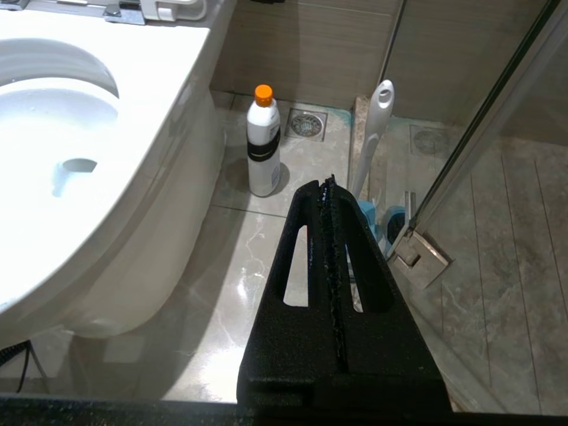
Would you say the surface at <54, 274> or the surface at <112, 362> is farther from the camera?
the surface at <112, 362>
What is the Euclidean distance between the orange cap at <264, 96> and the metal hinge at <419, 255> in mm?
363 millimeters
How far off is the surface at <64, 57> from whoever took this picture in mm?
519 millimeters
